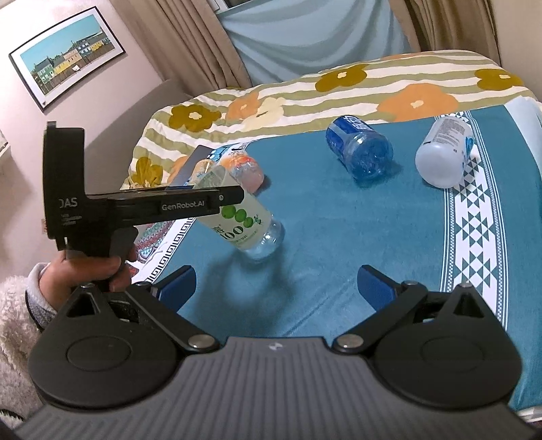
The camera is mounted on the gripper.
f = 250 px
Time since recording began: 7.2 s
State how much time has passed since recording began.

7.2 s have passed since recording began.

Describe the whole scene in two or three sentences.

A blue surface with a black-and-white checkered strip holds several cans, and a striped, flower-patterned fabric lies along its far side. On the left, a hand holds a black gripper closed around a can, and a framed picture hangs on the wall behind. Two dark jaws of another gripper reach in from the bottom edge.

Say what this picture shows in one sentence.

A person's hand works a black gripper holding a can with a green fruit design above a blue surface, with other cans nearby.

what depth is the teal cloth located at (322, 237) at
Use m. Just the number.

0.293

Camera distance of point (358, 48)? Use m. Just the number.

1.304

